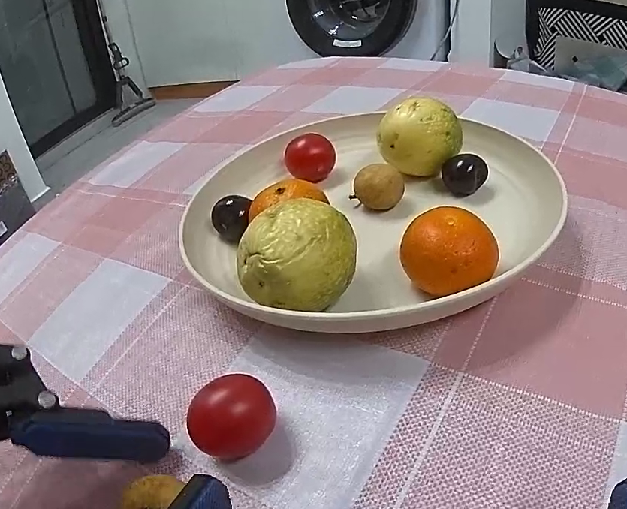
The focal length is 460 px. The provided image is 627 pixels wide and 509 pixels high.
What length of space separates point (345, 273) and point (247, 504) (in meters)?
0.09

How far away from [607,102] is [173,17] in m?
2.16

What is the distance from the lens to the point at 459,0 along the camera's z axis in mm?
1182

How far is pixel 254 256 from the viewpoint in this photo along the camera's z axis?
171 millimetres

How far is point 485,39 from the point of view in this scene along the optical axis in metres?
1.21

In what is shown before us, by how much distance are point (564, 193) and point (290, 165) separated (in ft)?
0.52

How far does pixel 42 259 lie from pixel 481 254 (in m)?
0.31

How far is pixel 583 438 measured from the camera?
12.7 cm

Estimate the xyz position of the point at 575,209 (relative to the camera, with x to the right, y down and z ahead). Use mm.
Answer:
(145, -31, 230)

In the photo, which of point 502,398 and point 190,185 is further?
point 190,185

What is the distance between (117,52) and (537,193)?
255.3 centimetres

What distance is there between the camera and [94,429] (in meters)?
0.14

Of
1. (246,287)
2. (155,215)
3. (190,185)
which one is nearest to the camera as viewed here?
(246,287)

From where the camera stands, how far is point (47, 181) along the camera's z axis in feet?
6.34

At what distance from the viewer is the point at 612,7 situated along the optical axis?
1.27 meters

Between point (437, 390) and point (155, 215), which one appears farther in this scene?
point (155, 215)

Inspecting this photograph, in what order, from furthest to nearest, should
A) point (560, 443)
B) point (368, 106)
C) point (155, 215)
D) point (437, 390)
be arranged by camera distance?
point (368, 106), point (155, 215), point (437, 390), point (560, 443)

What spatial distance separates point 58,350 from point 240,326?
113 millimetres

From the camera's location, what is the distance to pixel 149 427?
0.15 metres

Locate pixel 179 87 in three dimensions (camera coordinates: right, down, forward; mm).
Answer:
(-737, -898, 2264)

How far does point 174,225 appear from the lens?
0.966 feet

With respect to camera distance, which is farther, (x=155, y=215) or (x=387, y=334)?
(x=155, y=215)

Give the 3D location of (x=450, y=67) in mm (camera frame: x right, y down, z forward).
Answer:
(141, -219, 479)
